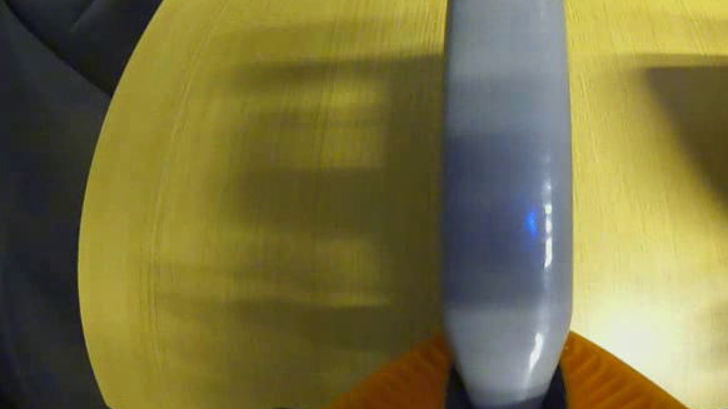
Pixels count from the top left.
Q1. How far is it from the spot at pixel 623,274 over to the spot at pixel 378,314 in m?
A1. Close to 0.115 m.

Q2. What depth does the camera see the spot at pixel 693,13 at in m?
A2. Somewhere near 0.165 m.

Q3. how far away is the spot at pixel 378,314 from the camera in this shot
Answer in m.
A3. I'd say 0.181 m.

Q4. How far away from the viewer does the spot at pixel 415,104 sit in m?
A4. The camera is 0.202 m from the spot at pixel 415,104.

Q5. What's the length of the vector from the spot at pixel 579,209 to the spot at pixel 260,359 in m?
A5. Approximately 0.183 m.

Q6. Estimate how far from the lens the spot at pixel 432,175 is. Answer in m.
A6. I'd say 0.190 m.

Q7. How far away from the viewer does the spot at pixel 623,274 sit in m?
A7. Looks like 0.153 m.

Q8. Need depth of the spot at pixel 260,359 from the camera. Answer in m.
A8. About 0.193 m from the camera.

